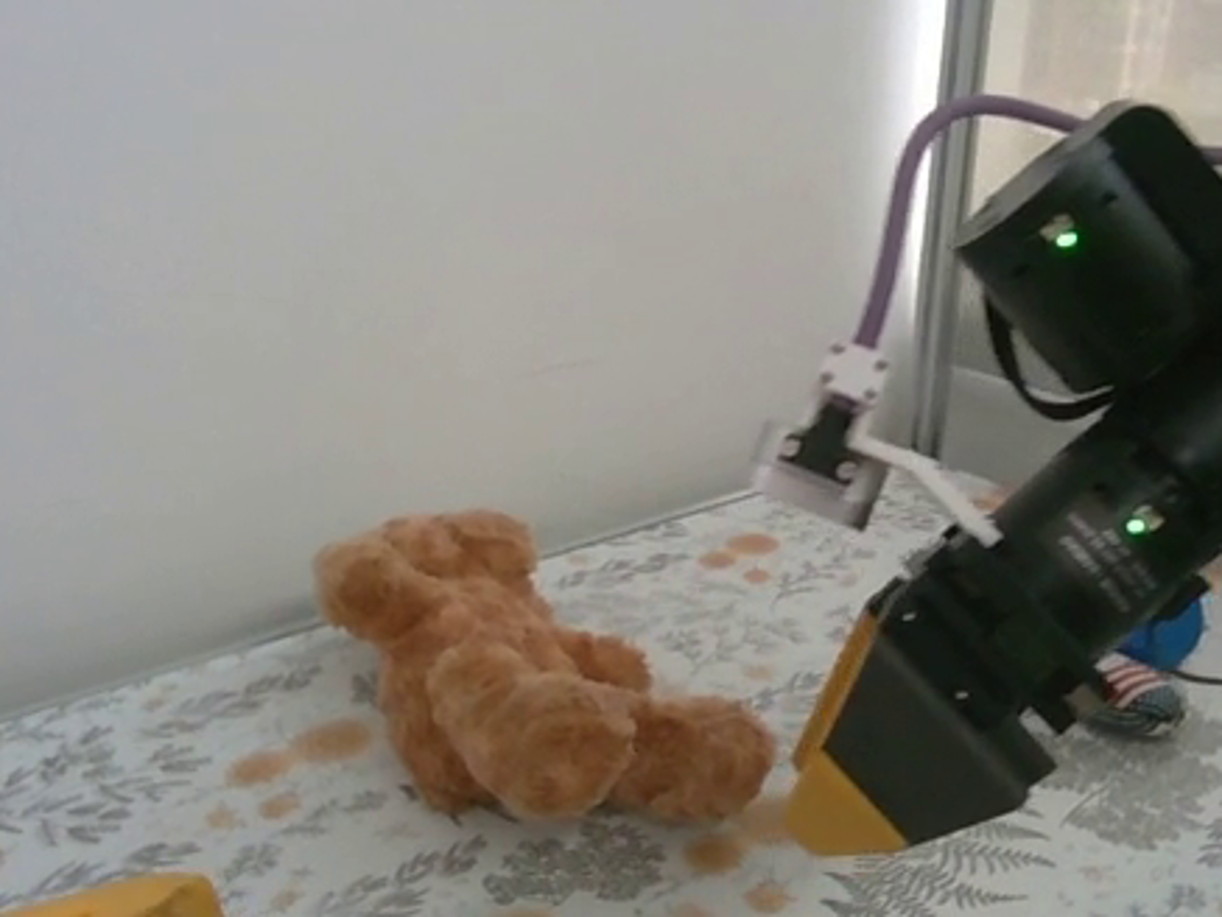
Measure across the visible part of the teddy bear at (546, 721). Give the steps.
Real span ~ 21.1 cm
Edges: (331, 545), (666, 820)
Span in pixels = sqrt((666 - 331)**2 + (820 - 545)**2) = 433 px
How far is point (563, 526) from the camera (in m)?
0.900
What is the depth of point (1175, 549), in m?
0.319
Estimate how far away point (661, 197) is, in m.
0.854
